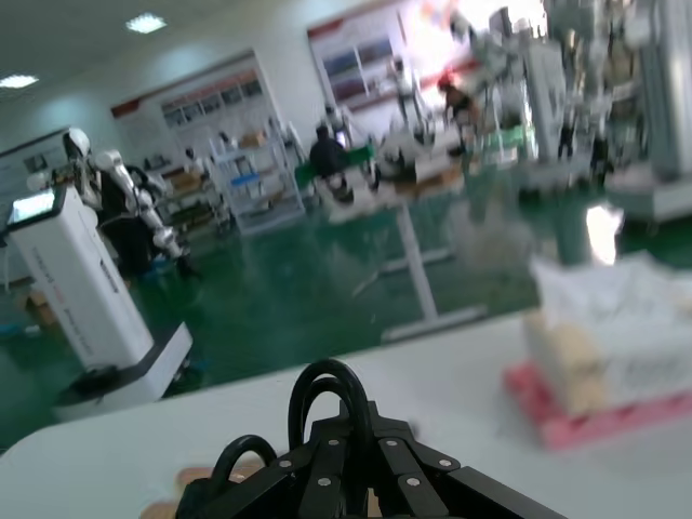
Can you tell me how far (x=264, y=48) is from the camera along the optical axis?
576.2 centimetres

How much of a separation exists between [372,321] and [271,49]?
483.8 cm

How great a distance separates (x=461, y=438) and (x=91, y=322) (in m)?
2.115

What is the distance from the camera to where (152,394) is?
1.968 meters

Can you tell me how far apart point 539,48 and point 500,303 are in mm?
2021

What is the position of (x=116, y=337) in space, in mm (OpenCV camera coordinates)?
(-1149, 379, 2085)

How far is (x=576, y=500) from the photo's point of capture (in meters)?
0.354

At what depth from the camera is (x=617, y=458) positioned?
377 millimetres

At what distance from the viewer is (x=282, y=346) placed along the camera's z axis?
243.9cm

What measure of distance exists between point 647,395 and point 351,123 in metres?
6.007

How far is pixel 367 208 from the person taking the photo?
183.8 centimetres

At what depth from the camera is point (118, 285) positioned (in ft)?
7.283

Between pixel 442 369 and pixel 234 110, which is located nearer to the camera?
pixel 442 369

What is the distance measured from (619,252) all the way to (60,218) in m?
2.746

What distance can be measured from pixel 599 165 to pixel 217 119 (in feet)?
16.930

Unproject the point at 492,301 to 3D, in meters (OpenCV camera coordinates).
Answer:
(0.729, 0.201, 2.137)

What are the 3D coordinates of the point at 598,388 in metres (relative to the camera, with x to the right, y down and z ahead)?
(0.227, 0.115, 0.380)

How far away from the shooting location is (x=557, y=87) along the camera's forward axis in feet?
9.942

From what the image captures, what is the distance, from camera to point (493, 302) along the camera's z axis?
6.954 ft

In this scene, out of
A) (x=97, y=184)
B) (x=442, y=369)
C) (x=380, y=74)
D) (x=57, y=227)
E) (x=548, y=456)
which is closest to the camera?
(x=548, y=456)

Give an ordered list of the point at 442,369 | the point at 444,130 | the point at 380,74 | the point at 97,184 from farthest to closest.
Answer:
the point at 380,74, the point at 97,184, the point at 444,130, the point at 442,369

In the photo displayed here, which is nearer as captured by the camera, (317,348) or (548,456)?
(548,456)

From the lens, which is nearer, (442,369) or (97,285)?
(442,369)
